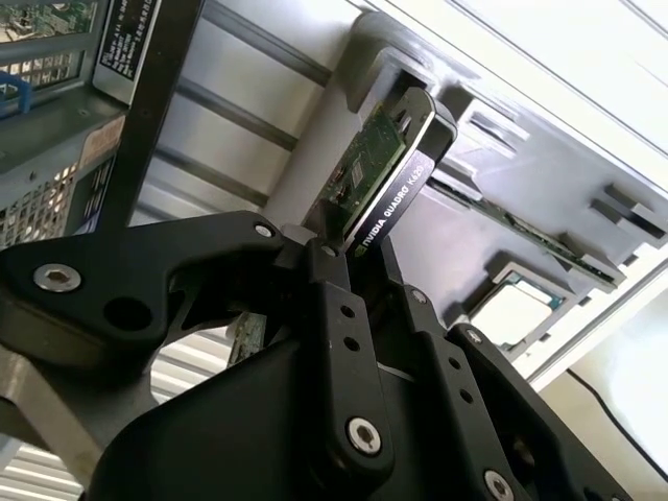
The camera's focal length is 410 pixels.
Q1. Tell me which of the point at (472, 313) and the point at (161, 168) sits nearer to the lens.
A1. point at (161, 168)

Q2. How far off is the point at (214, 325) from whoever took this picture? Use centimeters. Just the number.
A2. 10.6

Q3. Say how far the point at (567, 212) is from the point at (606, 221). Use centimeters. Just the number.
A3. 2.7

